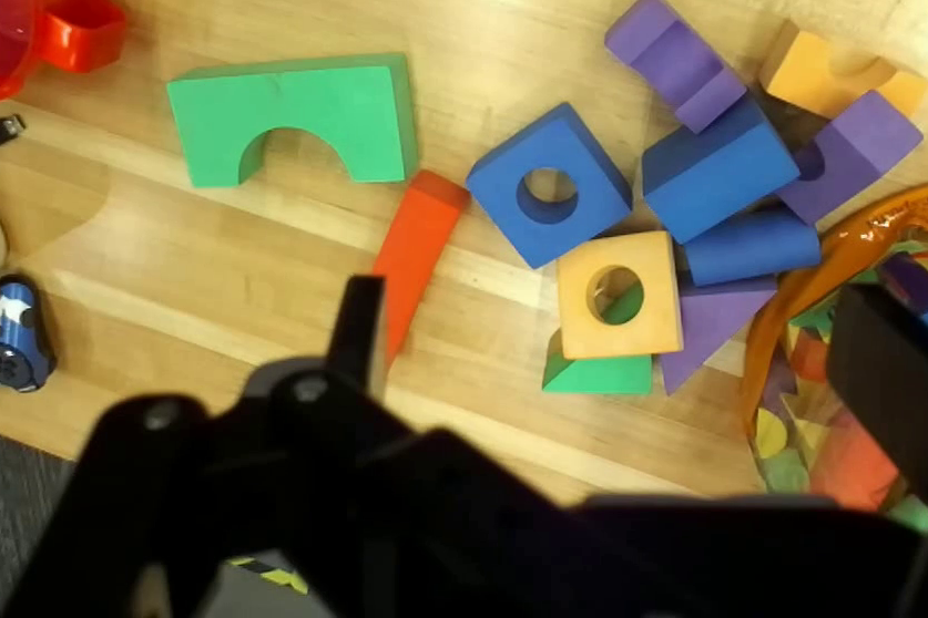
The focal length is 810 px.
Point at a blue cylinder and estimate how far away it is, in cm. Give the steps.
Pixel: (751, 247)
Endpoints: (684, 261), (814, 229)
Span in the image = √((814 - 684)² + (261 - 229)²) = 134 px
Actual span ≈ 7.6 cm
Depth = focal length × actual span / span in the image = 810 × 7.6 / 134 = 45.9 cm
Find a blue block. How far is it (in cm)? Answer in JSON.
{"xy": [719, 158], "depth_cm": 43.6}
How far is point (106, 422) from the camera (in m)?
0.105
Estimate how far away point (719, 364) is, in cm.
56.3
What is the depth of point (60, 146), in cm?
59.8
